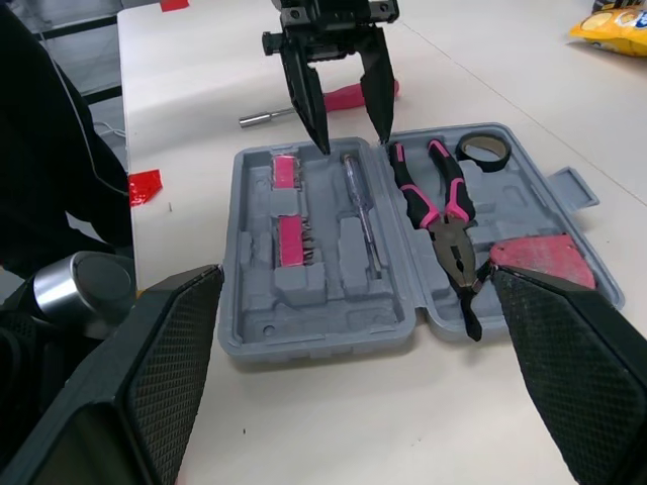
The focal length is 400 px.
Give an estimate of the distance between the surface at x=39, y=344 and the surface at x=156, y=137. (in cm) Return JSON.
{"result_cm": 23.6}
Give an estimate of the distance between the surface at x=122, y=261 and the surface at x=438, y=349. (in cm) Return JSON.
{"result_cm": 25.7}
Give an estimate of the distance between the surface at x=275, y=252 and the surface at x=535, y=374. (in cm) Return JSON.
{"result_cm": 22.6}
Which is nearer to the camera, would you say: the surface at x=122, y=261 or the surface at x=618, y=281? Return JSON.
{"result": "surface at x=618, y=281"}
Would you say the surface at x=535, y=374 lies more than 10cm from where the camera is? Return JSON.
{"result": false}
How much distance separates the camera from the surface at x=275, y=252? (in cm) Return JSON.
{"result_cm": 29.3}
What is the distance between the camera and the surface at x=39, y=344? (in cm) Return JSON.
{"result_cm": 29.9}
